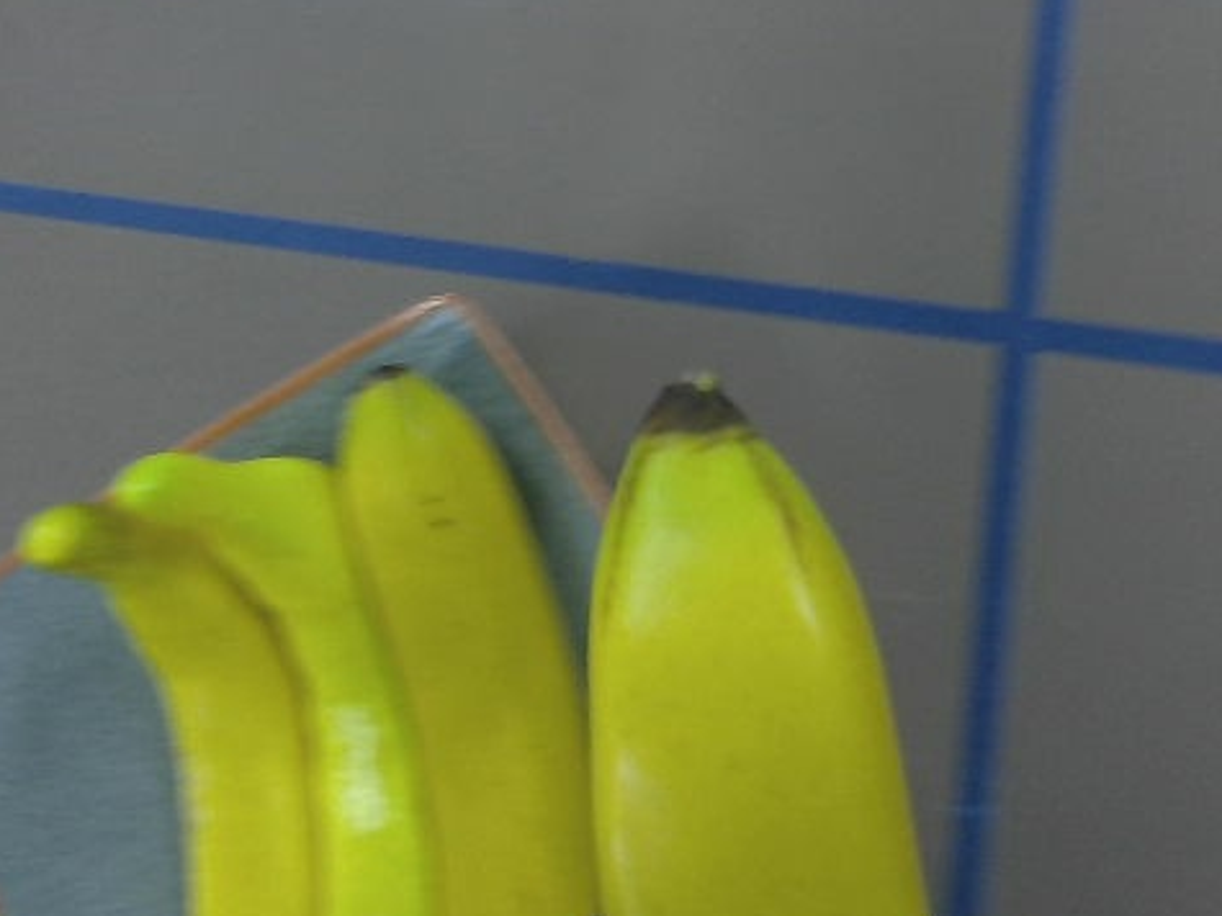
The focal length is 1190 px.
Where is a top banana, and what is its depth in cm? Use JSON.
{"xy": [448, 554], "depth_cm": 30.7}
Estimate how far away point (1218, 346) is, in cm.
34.9
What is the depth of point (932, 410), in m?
0.36
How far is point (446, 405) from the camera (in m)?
0.32
